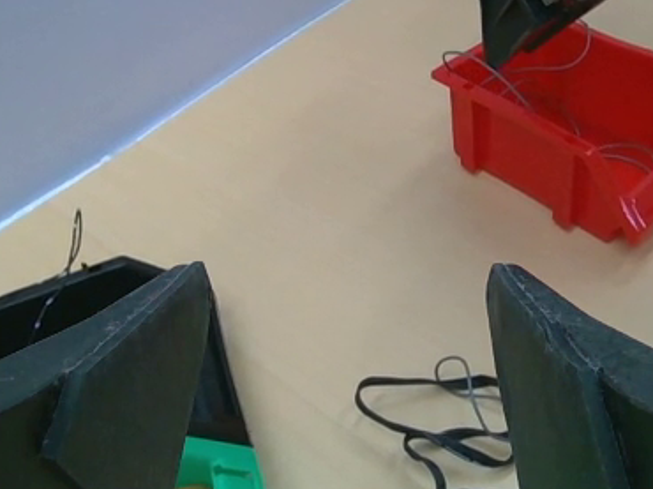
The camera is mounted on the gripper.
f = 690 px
> Quick one: depth of the point at x=457, y=97? No need to be exact.
0.48 metres.
> What's the range from the camera to the point at x=390, y=422? No need to be exact.
0.39 metres.
> Which has the larger depth value, the point at x=193, y=7 or the point at x=173, y=283?
The point at x=193, y=7.
> Please tell me the depth of the point at x=315, y=472 as seen from the camera. No need to be exact.
0.38 metres.
> Give the depth of the point at x=256, y=103 relative to the camera. No need to be exact.
0.64 metres.
> Depth of the point at x=126, y=240 from the viewer? No need to be exact.
0.54 metres.
